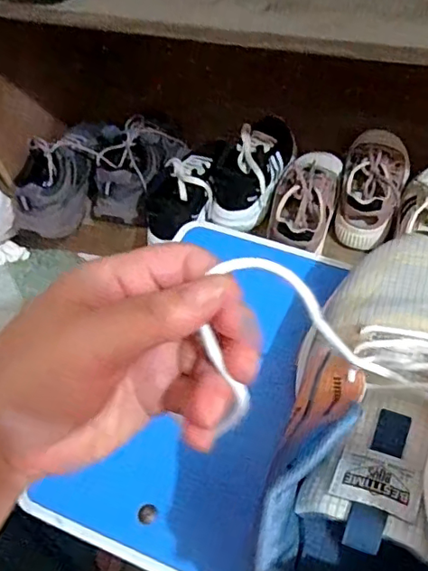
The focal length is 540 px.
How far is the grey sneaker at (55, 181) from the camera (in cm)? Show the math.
Edges: (79, 124), (55, 240)
Physical span parallel to the image plane ≈ 19.3 cm
Span in pixels = √((79 - 55)² + (240 - 124)²) = 118 px
Depth = focal length × physical span / span in pixels = 540 × 19.3 / 118 = 88.3 cm
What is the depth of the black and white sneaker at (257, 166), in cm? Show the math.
Edges: (276, 115), (221, 226)
Physical span parallel to the image plane ≈ 20.0 cm
Span in pixels = √((276 - 221)² + (226 - 115)²) = 124 px
Depth = focal length × physical span / span in pixels = 540 × 20.0 / 124 = 87.1 cm
